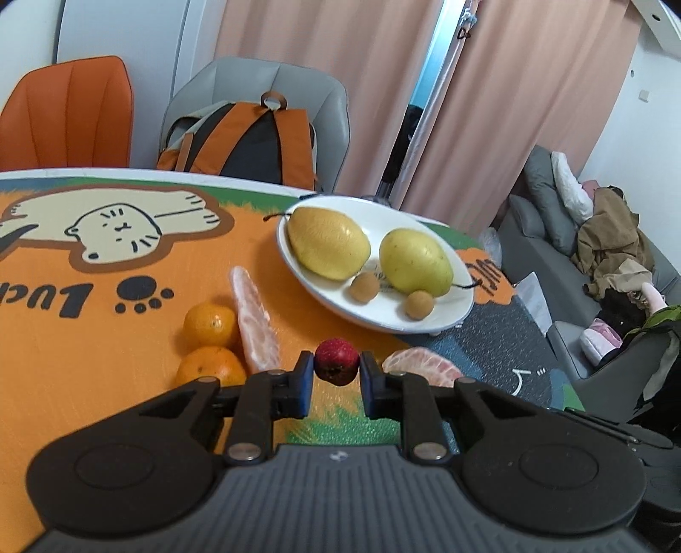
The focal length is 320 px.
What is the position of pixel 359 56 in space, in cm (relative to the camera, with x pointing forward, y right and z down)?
(116.0, 10.0, -102.3)

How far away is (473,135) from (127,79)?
161.5 cm

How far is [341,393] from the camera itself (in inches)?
8.78

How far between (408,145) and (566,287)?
115.1 cm

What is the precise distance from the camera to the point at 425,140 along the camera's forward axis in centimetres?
145.9

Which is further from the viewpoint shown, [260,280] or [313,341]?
[260,280]

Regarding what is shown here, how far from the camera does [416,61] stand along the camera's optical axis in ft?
3.914

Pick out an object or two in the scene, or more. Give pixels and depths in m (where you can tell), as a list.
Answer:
- white plate (442,317): 0.279 m
- orange backpack (251,141): 0.611 m
- orange chair (68,114)
- small red fruit (336,362): 0.134 m

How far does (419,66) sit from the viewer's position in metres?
1.218

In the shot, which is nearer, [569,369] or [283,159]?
[283,159]

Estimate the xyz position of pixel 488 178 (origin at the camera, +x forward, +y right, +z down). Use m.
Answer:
(1.693, 0.922, -0.641)

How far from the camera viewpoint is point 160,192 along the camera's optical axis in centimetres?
35.3

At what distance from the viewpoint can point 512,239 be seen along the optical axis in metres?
1.749

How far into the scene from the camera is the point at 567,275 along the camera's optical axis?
142.2 cm

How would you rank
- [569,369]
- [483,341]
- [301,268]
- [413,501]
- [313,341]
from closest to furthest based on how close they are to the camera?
[413,501] < [313,341] < [301,268] < [483,341] < [569,369]

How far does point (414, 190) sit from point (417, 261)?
59.55 inches

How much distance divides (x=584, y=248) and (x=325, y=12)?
189.4cm

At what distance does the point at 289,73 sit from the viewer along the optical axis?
688 mm
